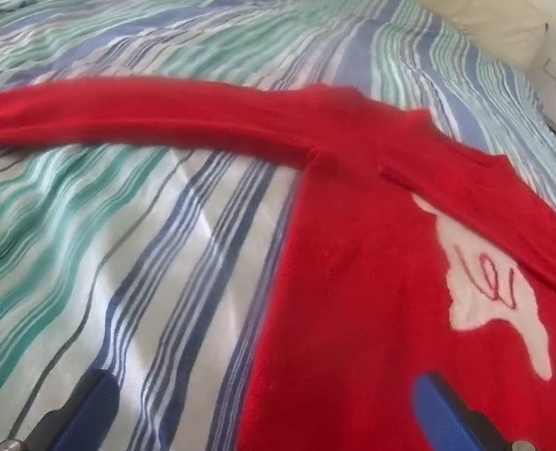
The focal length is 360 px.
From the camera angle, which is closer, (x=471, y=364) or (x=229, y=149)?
(x=471, y=364)

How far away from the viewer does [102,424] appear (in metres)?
0.082

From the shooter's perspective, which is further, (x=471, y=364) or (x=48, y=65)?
(x=48, y=65)

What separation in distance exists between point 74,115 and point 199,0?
566 millimetres

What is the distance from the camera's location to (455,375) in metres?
0.171

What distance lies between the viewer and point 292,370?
148 millimetres

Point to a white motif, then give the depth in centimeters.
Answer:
(494, 287), 23.9 centimeters

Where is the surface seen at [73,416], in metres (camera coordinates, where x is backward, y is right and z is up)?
(-0.069, -0.052, -0.046)

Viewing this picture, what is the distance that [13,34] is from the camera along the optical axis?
34.7cm

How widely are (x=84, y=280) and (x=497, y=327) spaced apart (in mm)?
254

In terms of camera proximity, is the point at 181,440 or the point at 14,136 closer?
the point at 181,440

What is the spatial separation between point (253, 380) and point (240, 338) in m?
0.022

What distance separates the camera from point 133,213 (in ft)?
0.608

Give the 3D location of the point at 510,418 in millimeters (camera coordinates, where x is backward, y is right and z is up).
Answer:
(-155, 140, -108)

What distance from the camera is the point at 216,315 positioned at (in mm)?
159

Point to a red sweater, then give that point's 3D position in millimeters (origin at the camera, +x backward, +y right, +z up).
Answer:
(361, 328), at (-178, 44, -53)

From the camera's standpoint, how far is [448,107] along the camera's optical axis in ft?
1.764

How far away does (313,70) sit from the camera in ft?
1.453

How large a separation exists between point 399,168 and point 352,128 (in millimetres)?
62
